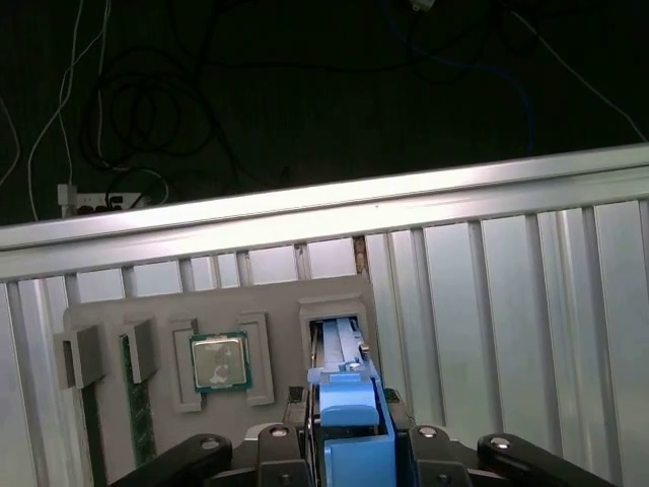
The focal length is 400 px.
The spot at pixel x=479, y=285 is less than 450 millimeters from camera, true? yes
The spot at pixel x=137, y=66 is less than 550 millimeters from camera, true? no
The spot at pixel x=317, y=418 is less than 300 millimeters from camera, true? yes
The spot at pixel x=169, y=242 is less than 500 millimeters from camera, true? yes
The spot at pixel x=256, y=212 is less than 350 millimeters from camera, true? yes
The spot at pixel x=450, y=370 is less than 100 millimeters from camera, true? no
